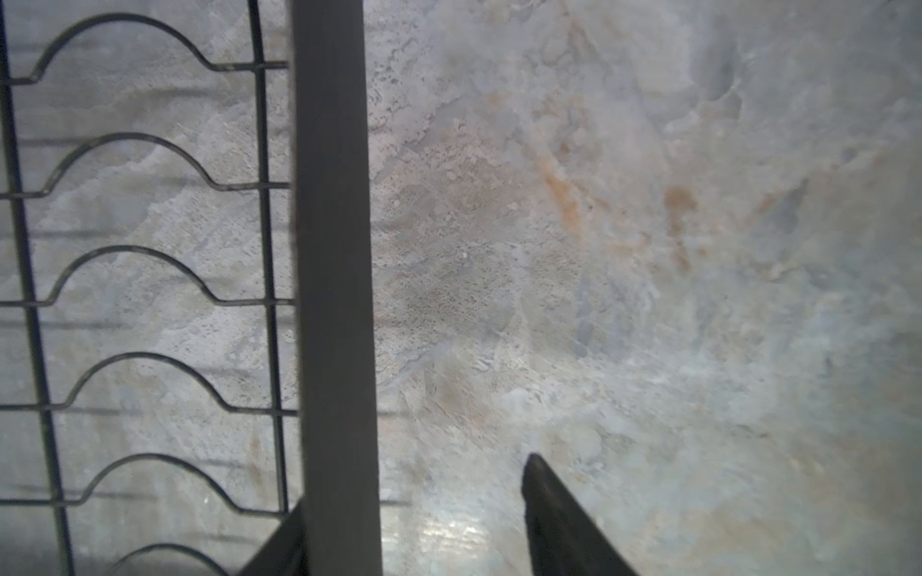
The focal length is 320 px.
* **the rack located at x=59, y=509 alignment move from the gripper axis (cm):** 16.9 left, then 5.7 down
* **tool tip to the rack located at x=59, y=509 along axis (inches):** 0.9
